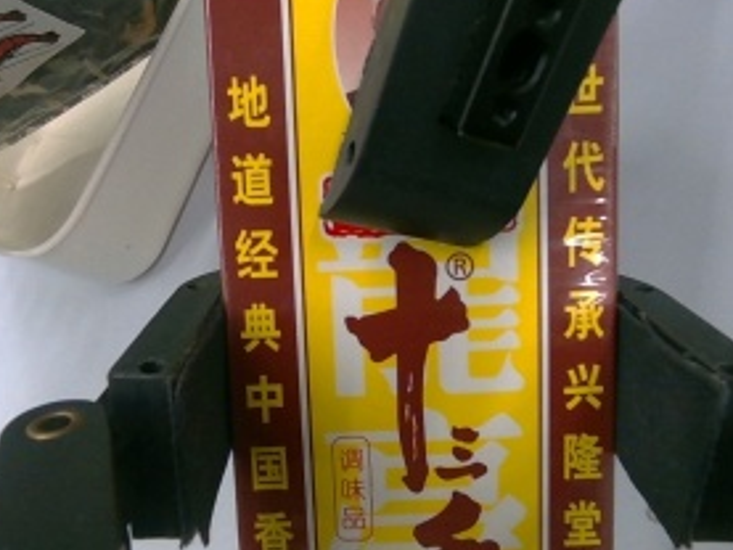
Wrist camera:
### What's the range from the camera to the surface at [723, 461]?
It's 0.064 meters away.

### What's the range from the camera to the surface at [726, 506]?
It's 0.066 meters away.

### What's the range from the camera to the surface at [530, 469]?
It's 0.079 meters away.

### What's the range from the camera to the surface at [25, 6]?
It's 0.163 meters away.

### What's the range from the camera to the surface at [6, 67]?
It's 0.182 meters away.

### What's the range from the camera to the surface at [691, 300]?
It's 0.155 meters away.

